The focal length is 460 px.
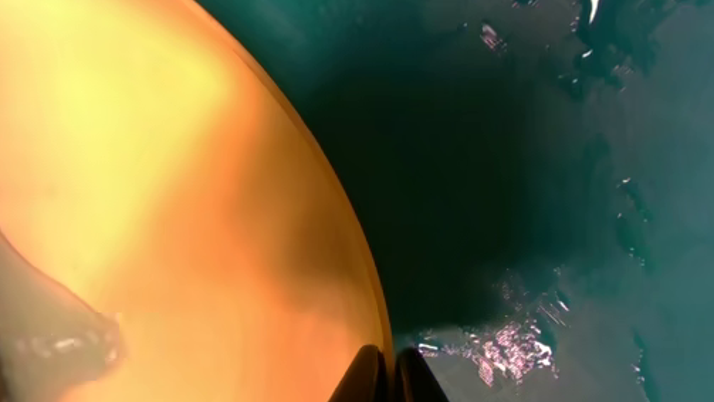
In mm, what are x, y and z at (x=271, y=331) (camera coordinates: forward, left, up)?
(112, 20, -31)

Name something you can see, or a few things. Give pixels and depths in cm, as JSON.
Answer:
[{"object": "plate", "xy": [151, 162], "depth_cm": 10.9}, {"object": "tray", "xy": [647, 233], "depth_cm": 9.1}]

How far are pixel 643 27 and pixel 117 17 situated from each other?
107 millimetres

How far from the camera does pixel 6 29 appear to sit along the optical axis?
0.108 meters

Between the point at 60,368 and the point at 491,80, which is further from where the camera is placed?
the point at 60,368

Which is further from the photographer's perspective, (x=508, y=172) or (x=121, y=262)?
(x=121, y=262)

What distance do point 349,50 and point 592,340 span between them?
82 mm

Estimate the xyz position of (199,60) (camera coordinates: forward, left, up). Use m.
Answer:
(0.101, 0.033, 0.030)

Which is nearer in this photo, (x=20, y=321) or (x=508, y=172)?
(x=508, y=172)

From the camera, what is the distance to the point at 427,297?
10.5 cm

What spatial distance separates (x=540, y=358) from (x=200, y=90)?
0.097 metres

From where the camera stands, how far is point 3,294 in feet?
0.421

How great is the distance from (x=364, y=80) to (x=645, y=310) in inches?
3.06

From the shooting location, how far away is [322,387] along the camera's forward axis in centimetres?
11.3

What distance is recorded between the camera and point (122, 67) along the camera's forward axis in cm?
10.4

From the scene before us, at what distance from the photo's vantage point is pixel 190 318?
0.117 meters

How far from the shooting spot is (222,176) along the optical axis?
10.5cm

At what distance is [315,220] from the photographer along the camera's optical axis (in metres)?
0.104
